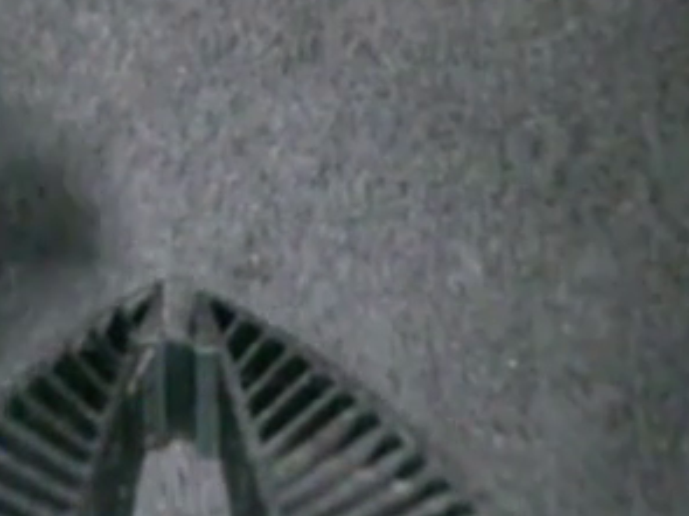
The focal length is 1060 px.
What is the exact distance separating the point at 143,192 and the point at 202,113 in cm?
1.2

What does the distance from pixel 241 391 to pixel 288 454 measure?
1.0 centimetres

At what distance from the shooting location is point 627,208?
13.8 centimetres

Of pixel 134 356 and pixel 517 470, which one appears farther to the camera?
pixel 517 470

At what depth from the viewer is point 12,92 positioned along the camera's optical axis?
4.90 inches

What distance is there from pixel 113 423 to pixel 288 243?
0.038 metres

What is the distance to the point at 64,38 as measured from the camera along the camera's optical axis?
124mm

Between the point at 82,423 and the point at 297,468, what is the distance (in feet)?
0.071

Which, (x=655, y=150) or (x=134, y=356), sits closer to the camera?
(x=134, y=356)

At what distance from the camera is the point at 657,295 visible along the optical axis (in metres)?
0.141

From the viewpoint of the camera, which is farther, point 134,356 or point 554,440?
point 554,440

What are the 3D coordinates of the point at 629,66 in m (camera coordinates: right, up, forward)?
(0.036, 0.024, 0.134)

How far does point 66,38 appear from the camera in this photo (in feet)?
0.406

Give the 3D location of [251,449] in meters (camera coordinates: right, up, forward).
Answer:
(-0.009, -0.017, 0.098)

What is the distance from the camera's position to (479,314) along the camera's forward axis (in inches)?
5.46

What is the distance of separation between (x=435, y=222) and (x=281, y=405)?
4.1 cm

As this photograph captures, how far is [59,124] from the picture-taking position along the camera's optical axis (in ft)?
0.413

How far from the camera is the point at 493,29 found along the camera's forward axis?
0.131 meters

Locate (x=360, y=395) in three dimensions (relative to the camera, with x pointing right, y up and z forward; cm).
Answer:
(0.2, -1.3, 10.5)

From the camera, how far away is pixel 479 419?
0.142 metres
